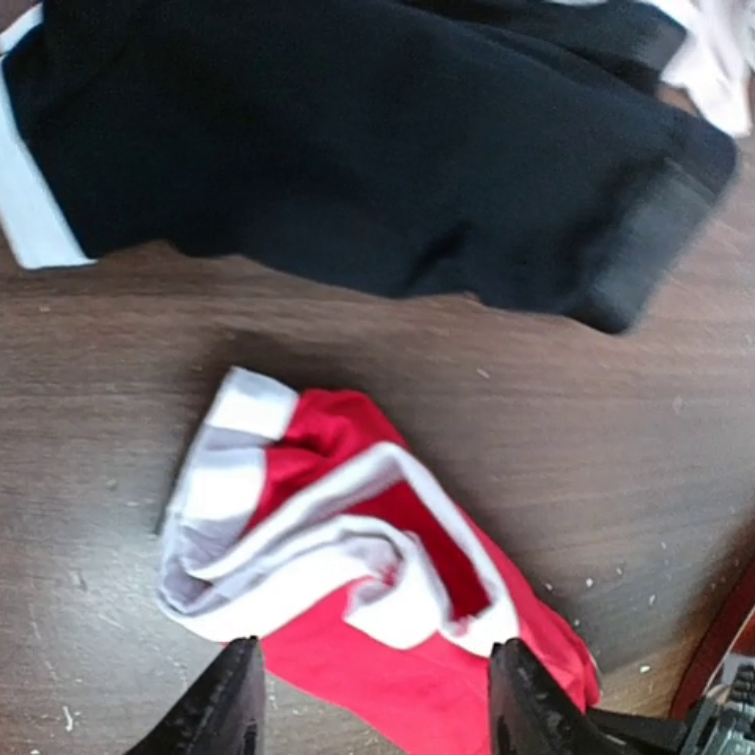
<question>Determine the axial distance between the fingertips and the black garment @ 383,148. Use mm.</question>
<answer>86mm</answer>
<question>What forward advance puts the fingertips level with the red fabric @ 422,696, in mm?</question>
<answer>56mm</answer>
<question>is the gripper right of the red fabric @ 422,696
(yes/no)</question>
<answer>no</answer>
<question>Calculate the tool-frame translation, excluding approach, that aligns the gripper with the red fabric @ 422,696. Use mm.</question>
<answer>18mm to the right; 102mm down</answer>
